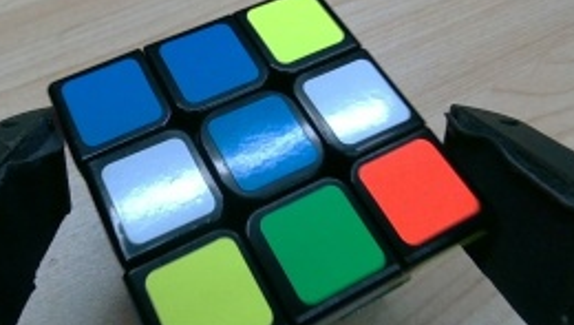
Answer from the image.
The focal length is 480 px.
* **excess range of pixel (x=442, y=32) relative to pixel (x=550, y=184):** 9.6 cm
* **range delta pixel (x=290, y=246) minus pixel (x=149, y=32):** -8.2 cm
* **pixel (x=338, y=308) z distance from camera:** 7.9 cm
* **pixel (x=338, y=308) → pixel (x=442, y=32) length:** 12.5 cm
